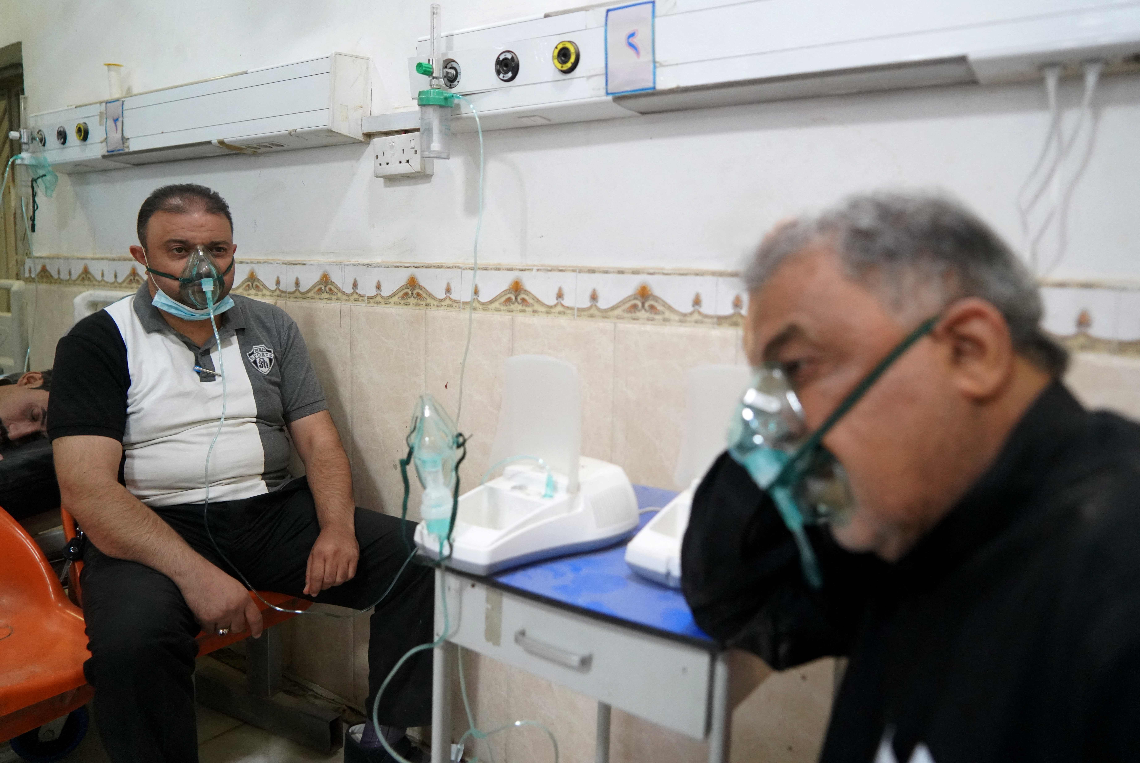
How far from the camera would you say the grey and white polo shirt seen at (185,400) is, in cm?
151 centimeters
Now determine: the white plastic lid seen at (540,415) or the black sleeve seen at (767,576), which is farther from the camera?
the white plastic lid
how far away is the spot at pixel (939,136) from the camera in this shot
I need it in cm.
115 centimeters
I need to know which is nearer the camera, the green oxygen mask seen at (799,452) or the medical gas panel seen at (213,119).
the green oxygen mask
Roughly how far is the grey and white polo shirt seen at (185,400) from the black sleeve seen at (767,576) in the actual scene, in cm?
99 centimeters
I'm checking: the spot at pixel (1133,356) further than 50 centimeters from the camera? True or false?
true
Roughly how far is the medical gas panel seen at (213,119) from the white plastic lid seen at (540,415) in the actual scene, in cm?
95 centimeters
